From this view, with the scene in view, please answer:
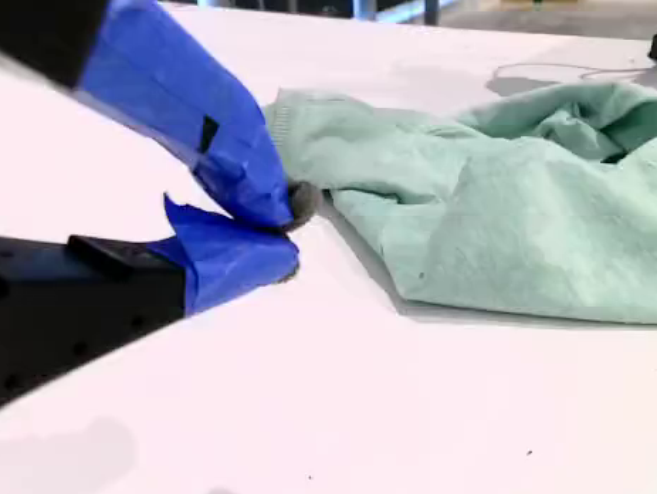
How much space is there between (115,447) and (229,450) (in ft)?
0.10

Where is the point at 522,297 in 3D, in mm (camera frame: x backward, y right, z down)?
(-167, 58, 15)

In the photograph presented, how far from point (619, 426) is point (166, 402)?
11.7 cm

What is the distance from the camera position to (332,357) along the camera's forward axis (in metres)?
0.16

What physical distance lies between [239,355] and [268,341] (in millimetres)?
10

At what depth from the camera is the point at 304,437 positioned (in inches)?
5.48

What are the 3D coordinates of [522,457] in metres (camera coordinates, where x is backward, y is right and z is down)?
(-0.129, 0.046, 0.050)

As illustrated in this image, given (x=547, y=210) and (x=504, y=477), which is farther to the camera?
(x=547, y=210)

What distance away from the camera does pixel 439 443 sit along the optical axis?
13.5 centimetres

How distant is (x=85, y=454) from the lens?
139mm

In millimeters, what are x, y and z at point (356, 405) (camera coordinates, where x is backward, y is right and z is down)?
(-147, 8, 42)

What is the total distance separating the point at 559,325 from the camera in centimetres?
16.6

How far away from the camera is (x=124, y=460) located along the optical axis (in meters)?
0.14

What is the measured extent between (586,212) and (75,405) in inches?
6.41

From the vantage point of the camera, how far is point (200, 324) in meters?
0.18

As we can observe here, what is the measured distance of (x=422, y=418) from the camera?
14.2 centimetres

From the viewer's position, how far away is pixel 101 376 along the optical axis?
0.530ft

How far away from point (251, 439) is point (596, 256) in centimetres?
11.5

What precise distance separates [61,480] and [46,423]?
0.067ft
